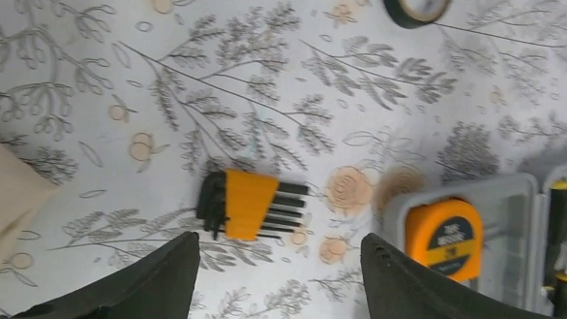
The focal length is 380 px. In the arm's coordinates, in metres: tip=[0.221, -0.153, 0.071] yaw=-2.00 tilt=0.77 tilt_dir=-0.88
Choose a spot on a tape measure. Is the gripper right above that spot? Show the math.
Tape measure: at (443, 230)
Where the gripper would land: (239, 211)
Error right in the picture ≈ 0.123 m
Error up in the picture ≈ -0.019 m
Picture right, in the arm's axes = (cos(yaw), sin(yaw)) = (cos(-2.00), sin(-2.00)) = (-0.416, -0.909)
Picture up, in the arm's axes = (-sin(yaw), cos(yaw)) = (0.909, -0.416)
Move = error right × picture right + error up × picture up = 0.123 × (-0.416, -0.909) + (-0.019) × (0.909, -0.416) = (-0.068, -0.104) m
New position = tip + move = (0.221, -0.153) + (-0.068, -0.104) = (0.153, -0.257) m
Length of the move = √((-0.068)² + (-0.104)²) = 0.124 m
Lined up (within 0.02 m)? 0.124 ≥ 0.02, so no
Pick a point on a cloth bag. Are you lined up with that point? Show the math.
Cloth bag: at (11, 193)
Where the gripper would land: (239, 211)
Error right in the picture ≈ -0.098 m
Error up in the picture ≈ 0.018 m
Picture right, in the arm's axes = (cos(yaw), sin(yaw)) = (cos(-2.00), sin(-2.00)) = (-0.416, -0.909)
Picture up, in the arm's axes = (-sin(yaw), cos(yaw)) = (0.909, -0.416)
Move = error right × picture right + error up × picture up = -0.098 × (-0.416, -0.909) + 0.018 × (0.909, -0.416) = (0.057, 0.082) m
New position = tip + move = (0.221, -0.153) + (0.057, 0.082) = (0.278, -0.071) m
Length of the move = √(0.057² + 0.082²) = 0.100 m
Lined up (within 0.02 m)? 0.100 ≥ 0.02, so no
